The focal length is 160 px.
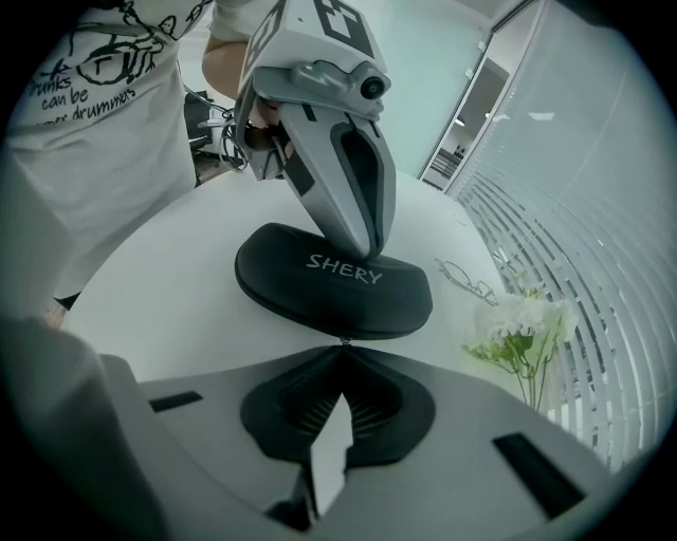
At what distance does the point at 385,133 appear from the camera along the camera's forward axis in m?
1.312

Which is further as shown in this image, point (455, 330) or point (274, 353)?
point (455, 330)

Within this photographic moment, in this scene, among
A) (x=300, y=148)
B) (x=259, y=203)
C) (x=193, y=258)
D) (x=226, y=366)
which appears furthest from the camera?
(x=259, y=203)

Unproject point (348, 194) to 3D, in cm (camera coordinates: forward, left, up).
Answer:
(8.9, -0.5, 4.3)

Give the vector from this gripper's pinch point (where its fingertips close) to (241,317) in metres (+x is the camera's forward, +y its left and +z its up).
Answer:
(0.018, 0.080, 0.009)

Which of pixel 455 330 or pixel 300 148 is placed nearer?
pixel 300 148

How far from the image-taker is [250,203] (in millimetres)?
210

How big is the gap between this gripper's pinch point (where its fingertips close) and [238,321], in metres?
0.083

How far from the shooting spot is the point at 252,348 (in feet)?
0.369

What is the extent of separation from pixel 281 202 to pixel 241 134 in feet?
0.488

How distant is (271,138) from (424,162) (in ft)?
6.036

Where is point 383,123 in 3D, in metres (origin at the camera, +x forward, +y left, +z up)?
(1.244, -0.430, 1.446)

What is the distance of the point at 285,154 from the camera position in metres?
0.089

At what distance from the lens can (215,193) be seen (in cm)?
20.9

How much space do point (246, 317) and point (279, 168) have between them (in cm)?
13.3

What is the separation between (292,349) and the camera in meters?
0.119

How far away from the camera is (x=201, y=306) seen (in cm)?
11.9

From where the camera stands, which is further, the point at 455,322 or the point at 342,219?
the point at 455,322

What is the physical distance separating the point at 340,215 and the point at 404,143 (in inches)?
72.72

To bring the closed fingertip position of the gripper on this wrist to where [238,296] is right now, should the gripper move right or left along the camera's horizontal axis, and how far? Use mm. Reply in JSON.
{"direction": "left", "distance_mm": 88}

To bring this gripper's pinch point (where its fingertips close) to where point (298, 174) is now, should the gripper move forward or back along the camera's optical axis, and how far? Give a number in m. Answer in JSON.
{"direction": "back", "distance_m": 0.022}

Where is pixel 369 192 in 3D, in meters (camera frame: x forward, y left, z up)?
(0.108, -0.021, 0.054)

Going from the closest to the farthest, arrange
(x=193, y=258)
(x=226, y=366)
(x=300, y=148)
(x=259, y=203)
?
(x=300, y=148)
(x=226, y=366)
(x=193, y=258)
(x=259, y=203)

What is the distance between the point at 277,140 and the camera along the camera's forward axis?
0.088 meters

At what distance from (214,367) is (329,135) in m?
0.184

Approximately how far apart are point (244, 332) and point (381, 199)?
151 mm

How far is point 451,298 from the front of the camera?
19.4 cm
